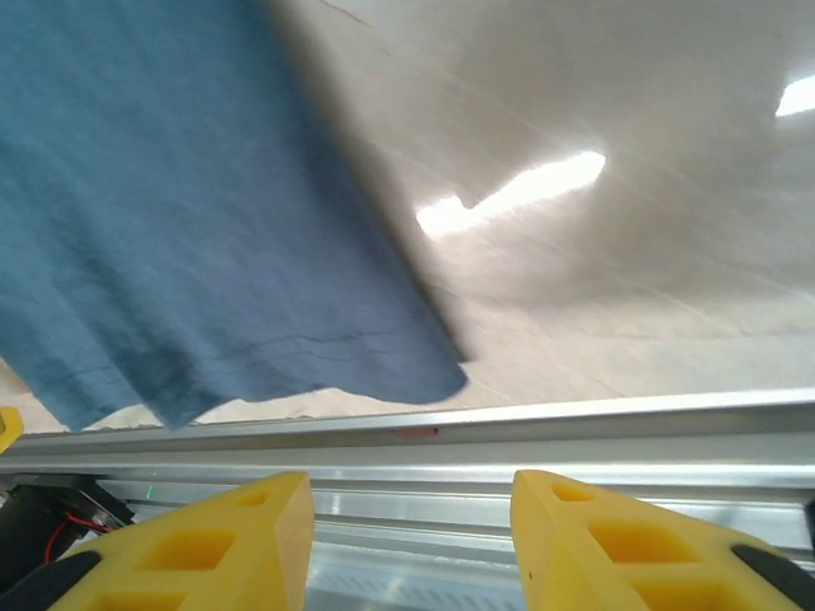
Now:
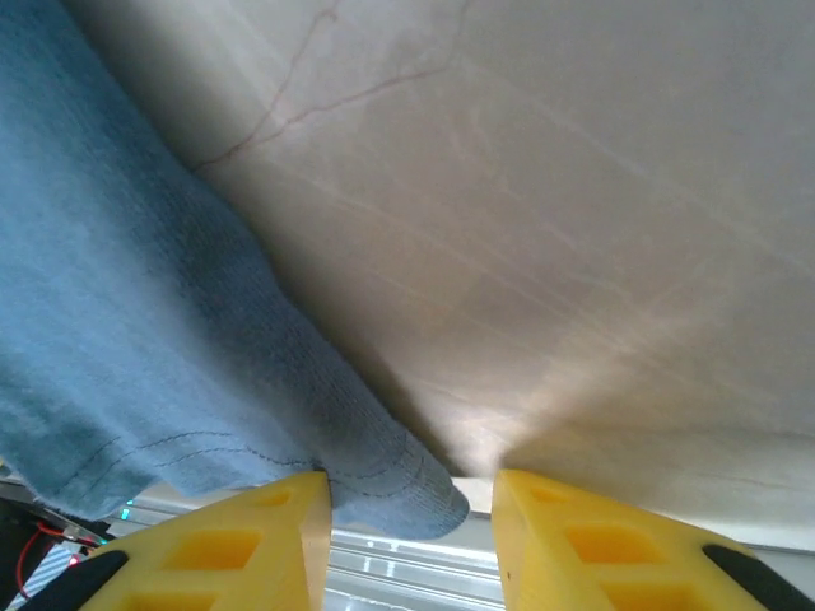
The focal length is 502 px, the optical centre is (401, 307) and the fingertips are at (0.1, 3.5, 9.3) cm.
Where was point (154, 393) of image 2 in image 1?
[239, 307]
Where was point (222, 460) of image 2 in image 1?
[284, 367]
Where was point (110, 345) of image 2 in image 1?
[219, 262]
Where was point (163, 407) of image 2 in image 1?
[244, 320]
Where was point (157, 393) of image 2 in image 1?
[241, 307]
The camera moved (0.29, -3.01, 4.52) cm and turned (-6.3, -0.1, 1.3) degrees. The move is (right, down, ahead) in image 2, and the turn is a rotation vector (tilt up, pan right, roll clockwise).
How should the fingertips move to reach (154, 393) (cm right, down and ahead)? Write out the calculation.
Match in image 1: (239, 307)
Lens distortion: small
Without the rotation = (239, 307) rotated by (6.3, 0.1, -1.3) degrees = (238, 255)
Shift in y = 255 − 393 = -138 px
Pixels from centre = 255 − 307 = -52 px
Depth = (focal length × move down − pixels from centre × move ahead) / shift = (502 × (-3.01) − (-52) × 4.52) / (-138) = (-1511.02 − (-235.04)) / (-138) = -1275.98 / (-138) = 9.2 cm
Right of the camera = (x − centre x) × depth / focal length = (154 − 401) × 9.2 / 502 = -4.5 cm
Down from the camera = (y − centre y) × depth / focal length = (393 − 307) × 9.2 / 502 = 1.6 cm
From the fingertips = (right, down, depth) − fingertips = (-4.5, 1.6, 9.2) − (0.1, 3.5, 9.3) = (-4.6, -1.9, -0.1) cm
Between the fingers? maybe
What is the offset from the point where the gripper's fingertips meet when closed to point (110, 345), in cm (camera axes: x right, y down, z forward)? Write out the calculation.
Match in image 1: (219, 262)
Lens distortion: small
Without the rotation = (219, 262) rotated by (6.3, 0.1, -1.3) degrees = (216, 210)
Shift in y = 210 − 345 = -135 px
Pixels from centre = 210 − 307 = -97 px
Depth = (focal length × move down − pixels from centre × move ahead) / shift = (502 × (-3.01) − (-97) × 4.52) / (-135) = (-1511.02 − (-438.44)) / (-135) = -1072.58 / (-135) = 7.9 cm
Right of the camera = (x − centre x) × depth / focal length = (110 − 401) × 7.9 / 502 = -4.6 cm
Down from the camera = (y − centre y) × depth / focal length = (345 − 307) × 7.9 / 502 = 0.6 cm
From the fingertips = (right, down, depth) − fingertips = (-4.6, 0.6, 7.9) − (0.1, 3.5, 9.3) = (-4.7, -2.9, -1.4) cm
Between the fingers? no
